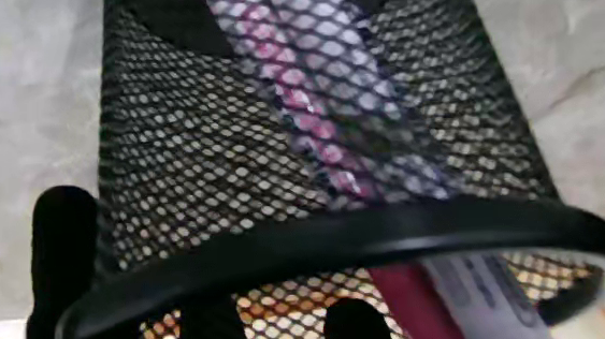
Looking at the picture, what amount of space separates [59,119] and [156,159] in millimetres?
127

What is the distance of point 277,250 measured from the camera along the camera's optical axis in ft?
0.206

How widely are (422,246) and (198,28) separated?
0.170 ft

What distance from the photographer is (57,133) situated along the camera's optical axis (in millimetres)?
200

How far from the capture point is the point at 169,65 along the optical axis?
93mm

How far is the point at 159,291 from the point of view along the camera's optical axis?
6.3 cm

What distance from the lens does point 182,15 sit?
96mm

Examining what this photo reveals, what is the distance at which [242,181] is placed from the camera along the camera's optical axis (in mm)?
78

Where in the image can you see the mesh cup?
(288, 152)

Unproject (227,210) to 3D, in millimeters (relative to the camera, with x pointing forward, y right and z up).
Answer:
(74, -10, -5)

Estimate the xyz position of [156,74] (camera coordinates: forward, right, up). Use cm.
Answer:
(9.3, -2.4, 1.6)

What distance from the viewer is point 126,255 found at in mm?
73

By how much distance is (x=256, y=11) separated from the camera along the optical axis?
9.1 cm

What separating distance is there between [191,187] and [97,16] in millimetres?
100
